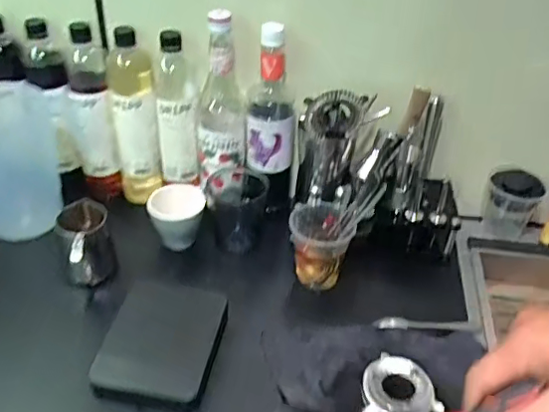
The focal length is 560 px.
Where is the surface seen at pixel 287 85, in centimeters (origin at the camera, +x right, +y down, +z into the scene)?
(2.2, -19.8, 92.5)

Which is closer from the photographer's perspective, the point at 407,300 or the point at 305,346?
the point at 305,346

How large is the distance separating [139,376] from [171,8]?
46.1 cm

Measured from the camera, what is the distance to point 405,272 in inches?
32.93

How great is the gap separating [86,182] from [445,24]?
58.2 centimetres

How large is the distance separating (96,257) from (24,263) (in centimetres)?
10.5

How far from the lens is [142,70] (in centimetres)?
80.2

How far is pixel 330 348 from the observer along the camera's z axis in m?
0.694

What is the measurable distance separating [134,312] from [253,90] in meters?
0.336

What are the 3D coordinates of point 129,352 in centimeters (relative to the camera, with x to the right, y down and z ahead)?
(-16.4, 16.6, 63.9)

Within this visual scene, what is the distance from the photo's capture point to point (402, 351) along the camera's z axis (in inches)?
27.62

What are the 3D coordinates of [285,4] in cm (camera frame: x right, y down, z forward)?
(1.3, -23.4, 65.5)

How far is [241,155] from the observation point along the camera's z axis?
82.5 cm

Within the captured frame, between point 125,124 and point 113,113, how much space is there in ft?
0.073

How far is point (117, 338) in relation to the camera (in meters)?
0.641

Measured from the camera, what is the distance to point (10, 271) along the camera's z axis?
77.2 cm

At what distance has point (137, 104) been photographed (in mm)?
791

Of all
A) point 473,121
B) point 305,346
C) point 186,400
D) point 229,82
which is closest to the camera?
point 186,400

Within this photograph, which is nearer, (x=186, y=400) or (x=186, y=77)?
(x=186, y=400)

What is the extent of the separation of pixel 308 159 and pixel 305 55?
0.487ft

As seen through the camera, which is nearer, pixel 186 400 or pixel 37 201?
pixel 186 400

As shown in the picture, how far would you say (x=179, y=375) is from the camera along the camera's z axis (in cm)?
62.8

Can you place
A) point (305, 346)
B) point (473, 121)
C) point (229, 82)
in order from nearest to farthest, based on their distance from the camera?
point (305, 346), point (229, 82), point (473, 121)
